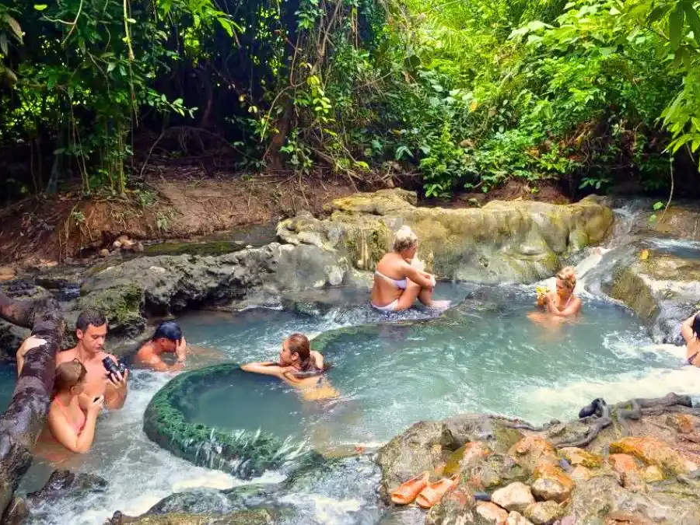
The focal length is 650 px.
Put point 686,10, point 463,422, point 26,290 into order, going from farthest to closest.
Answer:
1. point 26,290
2. point 463,422
3. point 686,10

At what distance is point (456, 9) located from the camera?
15.2 metres

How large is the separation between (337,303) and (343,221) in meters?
1.83

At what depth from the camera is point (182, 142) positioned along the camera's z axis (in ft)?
37.1

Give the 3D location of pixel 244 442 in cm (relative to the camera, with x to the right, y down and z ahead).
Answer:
(-72, 123, 446)

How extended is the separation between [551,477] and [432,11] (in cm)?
1394

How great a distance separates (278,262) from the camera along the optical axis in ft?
26.8

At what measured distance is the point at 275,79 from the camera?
11.1 metres

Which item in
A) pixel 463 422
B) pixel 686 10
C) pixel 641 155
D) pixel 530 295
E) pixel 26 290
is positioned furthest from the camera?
pixel 641 155

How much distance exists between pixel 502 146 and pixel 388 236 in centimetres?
417

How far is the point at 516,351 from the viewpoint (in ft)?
21.3

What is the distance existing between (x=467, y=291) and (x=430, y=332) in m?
1.96

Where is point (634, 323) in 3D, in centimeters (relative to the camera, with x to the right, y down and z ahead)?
(317, 68, 717)

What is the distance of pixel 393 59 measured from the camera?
12.2 meters

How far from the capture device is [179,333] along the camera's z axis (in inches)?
230

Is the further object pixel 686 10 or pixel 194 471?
pixel 194 471

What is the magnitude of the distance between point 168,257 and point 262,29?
4892 mm

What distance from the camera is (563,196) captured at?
456 inches

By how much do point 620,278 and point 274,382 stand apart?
4862 millimetres

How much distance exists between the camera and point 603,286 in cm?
835

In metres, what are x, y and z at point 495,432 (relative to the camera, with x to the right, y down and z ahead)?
(0.88, 1.02, 3.88)

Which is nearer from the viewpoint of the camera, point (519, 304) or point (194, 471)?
point (194, 471)
